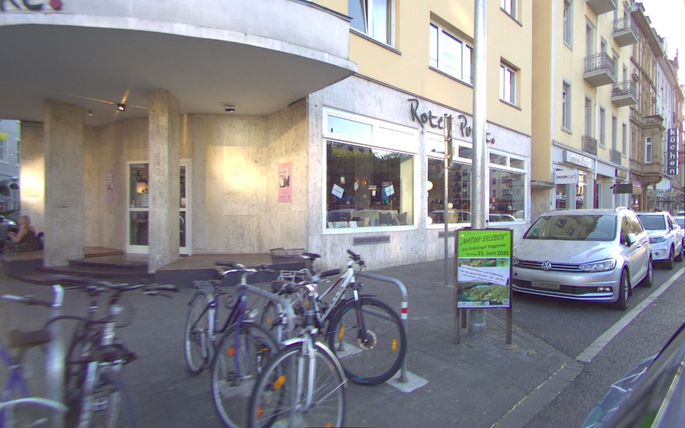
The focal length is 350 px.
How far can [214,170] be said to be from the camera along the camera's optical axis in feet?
27.2

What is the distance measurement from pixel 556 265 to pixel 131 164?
949 centimetres

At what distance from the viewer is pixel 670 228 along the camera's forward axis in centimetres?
998

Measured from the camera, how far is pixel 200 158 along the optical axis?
27.1 feet

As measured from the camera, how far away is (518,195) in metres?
14.5

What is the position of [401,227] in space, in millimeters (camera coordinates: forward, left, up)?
(9054, -1615, -429)

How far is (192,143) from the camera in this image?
8.27m

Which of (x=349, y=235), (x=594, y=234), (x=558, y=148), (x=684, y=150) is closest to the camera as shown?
(x=594, y=234)

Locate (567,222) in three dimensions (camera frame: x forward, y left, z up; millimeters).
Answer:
(7470, -4849, -260)

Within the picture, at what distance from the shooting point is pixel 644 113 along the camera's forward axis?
2839cm

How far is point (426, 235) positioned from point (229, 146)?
5.57 meters

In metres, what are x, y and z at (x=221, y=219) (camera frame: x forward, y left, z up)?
(8.32, 2.73, -0.22)

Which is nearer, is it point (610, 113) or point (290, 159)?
point (290, 159)

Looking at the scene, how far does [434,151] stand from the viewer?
10.0 m

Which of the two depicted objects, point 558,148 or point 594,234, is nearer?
point 594,234

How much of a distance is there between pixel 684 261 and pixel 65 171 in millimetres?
17073

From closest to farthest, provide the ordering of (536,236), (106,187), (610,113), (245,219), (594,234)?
(594,234) < (536,236) < (245,219) < (106,187) < (610,113)

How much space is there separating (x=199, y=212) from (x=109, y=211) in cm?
294

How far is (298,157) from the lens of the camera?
24.1 ft

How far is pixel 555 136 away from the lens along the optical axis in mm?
15919

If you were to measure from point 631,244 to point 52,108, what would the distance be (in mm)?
11234

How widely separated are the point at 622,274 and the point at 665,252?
20.2 ft

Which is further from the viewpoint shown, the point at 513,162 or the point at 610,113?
the point at 610,113
